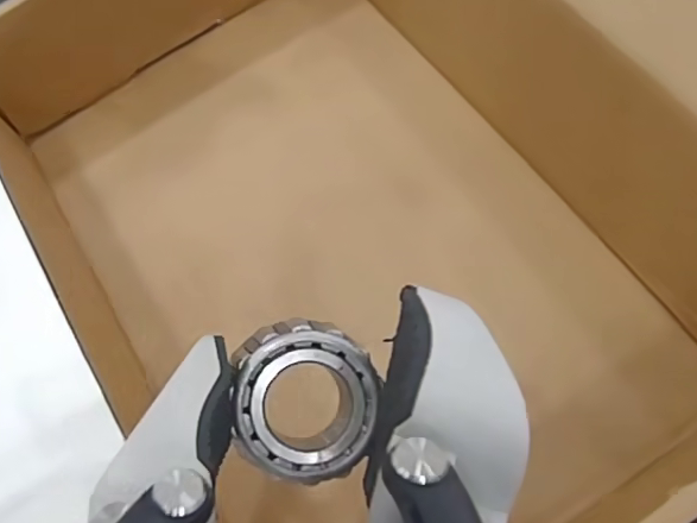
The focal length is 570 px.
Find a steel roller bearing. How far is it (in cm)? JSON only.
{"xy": [309, 461], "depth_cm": 11.6}
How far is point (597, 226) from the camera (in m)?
0.23
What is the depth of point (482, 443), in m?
0.09
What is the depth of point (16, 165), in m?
0.26
